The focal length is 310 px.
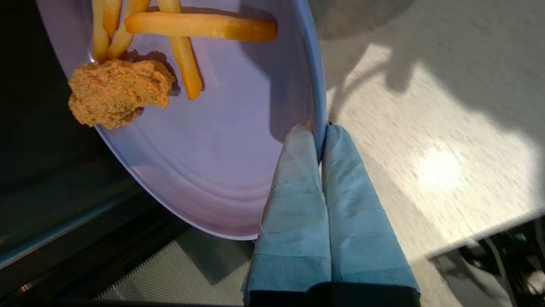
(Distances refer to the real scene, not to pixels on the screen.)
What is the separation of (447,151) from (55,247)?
304 millimetres

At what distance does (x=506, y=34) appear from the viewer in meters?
0.185

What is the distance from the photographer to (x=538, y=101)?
0.190 meters

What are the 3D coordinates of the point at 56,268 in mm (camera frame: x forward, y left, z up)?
(235, 160, -85)

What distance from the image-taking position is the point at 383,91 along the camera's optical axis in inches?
9.73

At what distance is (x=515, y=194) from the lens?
0.221 metres

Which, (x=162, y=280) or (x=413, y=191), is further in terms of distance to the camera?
(x=162, y=280)

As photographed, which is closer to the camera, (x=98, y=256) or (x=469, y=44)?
(x=469, y=44)

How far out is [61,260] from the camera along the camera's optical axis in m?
0.237

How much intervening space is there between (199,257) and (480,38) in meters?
0.539

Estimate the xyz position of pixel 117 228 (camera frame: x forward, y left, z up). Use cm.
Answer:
(26.9, 13.1, -6.4)

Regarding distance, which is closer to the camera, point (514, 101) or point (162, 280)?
point (514, 101)

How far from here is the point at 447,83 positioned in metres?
0.217

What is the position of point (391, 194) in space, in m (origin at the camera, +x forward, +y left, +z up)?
(0.283, -0.110, -0.038)

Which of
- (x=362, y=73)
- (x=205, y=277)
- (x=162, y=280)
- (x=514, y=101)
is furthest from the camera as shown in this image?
(x=162, y=280)

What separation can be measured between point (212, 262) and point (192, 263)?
0.075 m

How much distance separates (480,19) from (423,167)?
0.384 ft

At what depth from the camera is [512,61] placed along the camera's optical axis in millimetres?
189

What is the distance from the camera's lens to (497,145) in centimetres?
21.4

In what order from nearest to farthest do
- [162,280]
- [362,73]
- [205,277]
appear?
[362,73], [205,277], [162,280]

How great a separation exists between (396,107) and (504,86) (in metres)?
0.074

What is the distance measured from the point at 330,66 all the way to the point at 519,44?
5.20 inches

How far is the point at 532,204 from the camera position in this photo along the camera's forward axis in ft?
0.711
